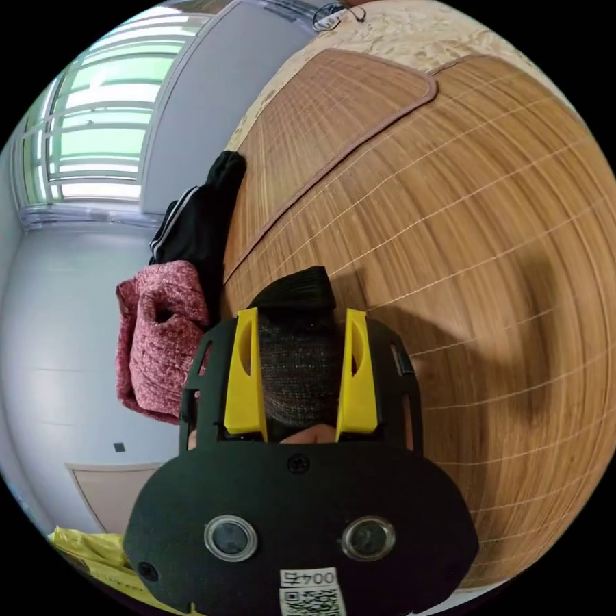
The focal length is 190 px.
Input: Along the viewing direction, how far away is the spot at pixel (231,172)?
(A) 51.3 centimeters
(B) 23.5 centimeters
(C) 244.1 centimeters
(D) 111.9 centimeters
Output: A
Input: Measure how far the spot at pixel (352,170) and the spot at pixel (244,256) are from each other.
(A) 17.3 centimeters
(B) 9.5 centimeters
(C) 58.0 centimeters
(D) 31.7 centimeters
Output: D
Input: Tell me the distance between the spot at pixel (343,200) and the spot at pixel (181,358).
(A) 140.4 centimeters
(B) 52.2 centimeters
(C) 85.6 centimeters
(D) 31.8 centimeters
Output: B
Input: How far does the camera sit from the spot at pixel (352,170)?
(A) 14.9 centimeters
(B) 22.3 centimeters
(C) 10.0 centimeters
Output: B
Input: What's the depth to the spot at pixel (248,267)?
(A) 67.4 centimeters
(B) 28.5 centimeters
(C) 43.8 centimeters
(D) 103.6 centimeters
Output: C
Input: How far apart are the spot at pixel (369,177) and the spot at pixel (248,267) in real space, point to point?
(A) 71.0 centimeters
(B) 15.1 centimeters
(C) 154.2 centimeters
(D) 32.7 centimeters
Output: D
